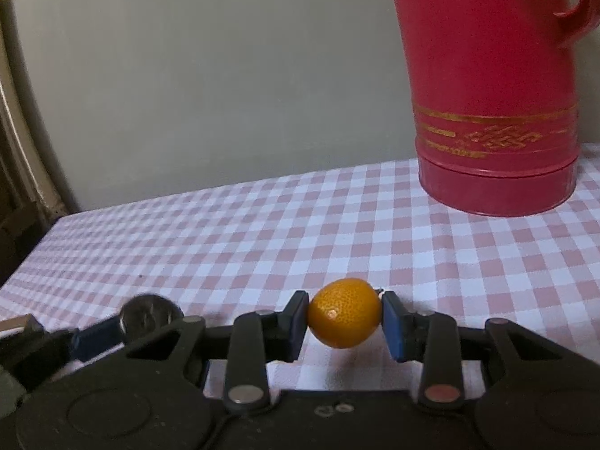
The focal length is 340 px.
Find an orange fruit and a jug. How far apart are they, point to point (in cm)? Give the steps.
Orange fruit: at (344, 312), depth ≈ 12.3 cm
Jug: at (488, 23), depth ≈ 16.3 cm
Difference across the image ≈ 17.6 cm
Depth difference = 16.3 − 12.3 = 4.0 cm
Distance = √(difference across the image² + depth difference²) = √(17.6² + 4.0²) = 18.0 cm
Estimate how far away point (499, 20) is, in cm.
15.9
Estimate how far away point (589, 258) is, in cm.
17.2
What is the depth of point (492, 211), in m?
0.230
